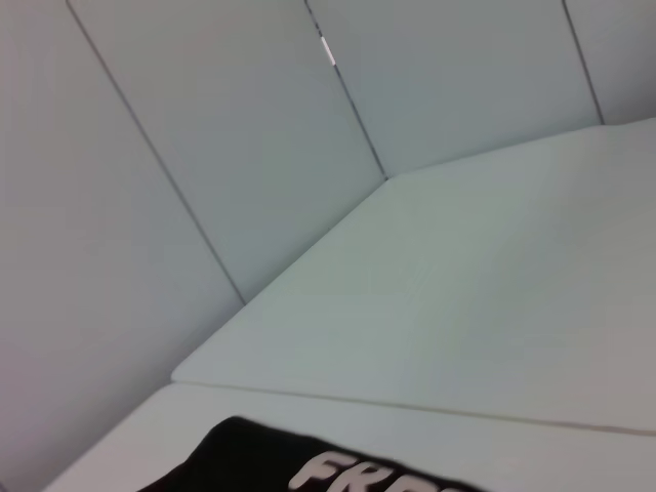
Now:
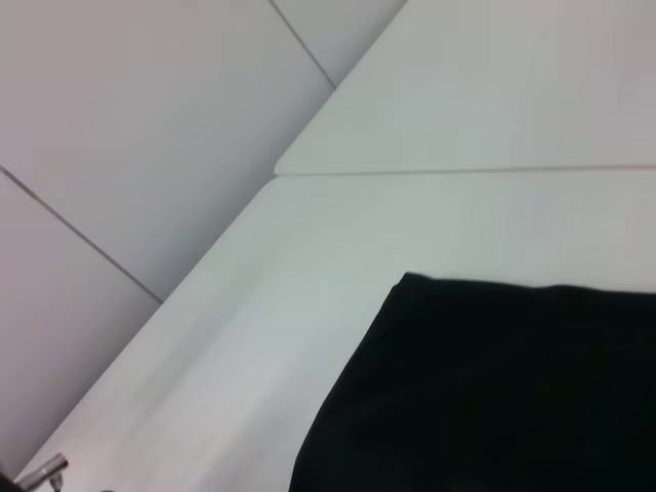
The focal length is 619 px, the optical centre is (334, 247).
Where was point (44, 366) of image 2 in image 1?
out of view
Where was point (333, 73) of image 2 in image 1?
[245, 291]
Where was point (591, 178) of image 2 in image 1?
[463, 422]
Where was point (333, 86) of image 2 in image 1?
[243, 303]
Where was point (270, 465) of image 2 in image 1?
out of view
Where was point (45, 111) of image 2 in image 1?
out of view
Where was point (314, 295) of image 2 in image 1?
out of view
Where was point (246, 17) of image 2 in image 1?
[171, 230]
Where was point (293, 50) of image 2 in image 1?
[210, 264]
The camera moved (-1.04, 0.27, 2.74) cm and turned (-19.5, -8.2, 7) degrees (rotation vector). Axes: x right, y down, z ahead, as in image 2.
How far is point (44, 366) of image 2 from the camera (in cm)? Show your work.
In image 1: out of view, so can't triangulate
Estimated depth ≈ 78.5 cm
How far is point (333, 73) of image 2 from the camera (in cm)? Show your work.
In image 1: (245, 291)
Lens distortion: small
With the camera's turn undone = (245, 291) rotated by (19.5, 8.2, -7) degrees = (326, 82)
Parallax in y = 82 - 73 = 9 px, too small to triangulate
Estimated depth ≈ 93.6 cm
